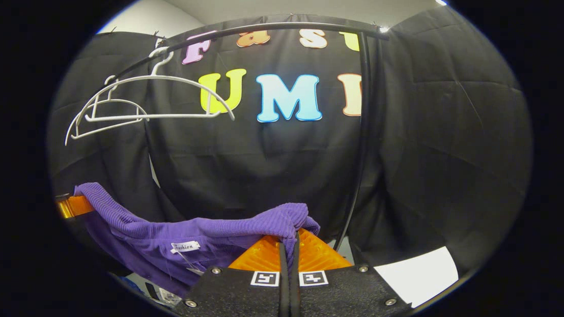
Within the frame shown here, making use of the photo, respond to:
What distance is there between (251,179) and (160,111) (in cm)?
84.8

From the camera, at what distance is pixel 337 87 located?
30.76 inches

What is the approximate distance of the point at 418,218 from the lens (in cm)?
51.4

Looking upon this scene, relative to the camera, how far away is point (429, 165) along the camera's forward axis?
496 millimetres

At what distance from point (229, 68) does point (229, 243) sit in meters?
0.999

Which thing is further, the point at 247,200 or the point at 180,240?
the point at 247,200

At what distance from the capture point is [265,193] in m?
0.864

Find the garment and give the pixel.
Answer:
(192, 237)

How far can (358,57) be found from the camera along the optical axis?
741 millimetres

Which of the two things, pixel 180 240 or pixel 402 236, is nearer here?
pixel 180 240

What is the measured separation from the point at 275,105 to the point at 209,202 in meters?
0.736

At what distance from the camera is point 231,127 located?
0.828 metres

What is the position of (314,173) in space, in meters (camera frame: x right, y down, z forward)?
(0.172, 0.090, 0.854)

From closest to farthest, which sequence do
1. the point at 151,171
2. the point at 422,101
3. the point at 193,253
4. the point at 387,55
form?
the point at 193,253
the point at 422,101
the point at 387,55
the point at 151,171

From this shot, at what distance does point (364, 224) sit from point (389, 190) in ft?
1.255

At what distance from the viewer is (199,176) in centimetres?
86.5

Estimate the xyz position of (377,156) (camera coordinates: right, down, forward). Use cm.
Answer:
(56.9, -0.7, 85.2)

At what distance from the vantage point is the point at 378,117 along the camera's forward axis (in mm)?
806
